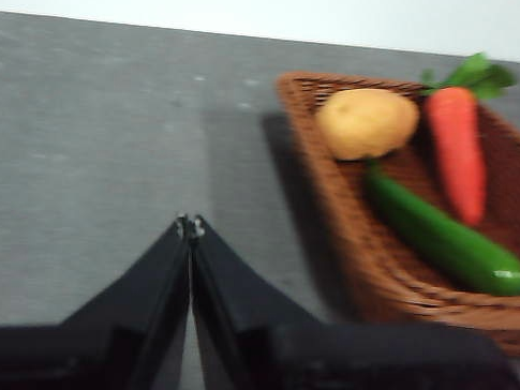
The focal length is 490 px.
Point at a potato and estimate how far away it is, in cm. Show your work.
Pixel: (368, 122)
Edge pixels: (363, 87), (370, 158)
Span in pixels = sqrt((370 - 363)**2 + (158 - 87)**2) = 71 px
Real span ~ 6.2 cm
Depth = focal length * real span / span in pixels = 490 * 6.2 / 71 = 42.8 cm
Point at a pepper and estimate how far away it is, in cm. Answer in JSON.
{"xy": [439, 234], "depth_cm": 31.2}
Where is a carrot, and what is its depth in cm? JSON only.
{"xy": [461, 151], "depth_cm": 39.2}
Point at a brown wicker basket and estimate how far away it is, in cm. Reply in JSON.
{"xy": [343, 196], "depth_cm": 28.8}
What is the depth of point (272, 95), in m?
0.571
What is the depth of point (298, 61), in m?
0.689
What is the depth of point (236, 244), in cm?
33.4
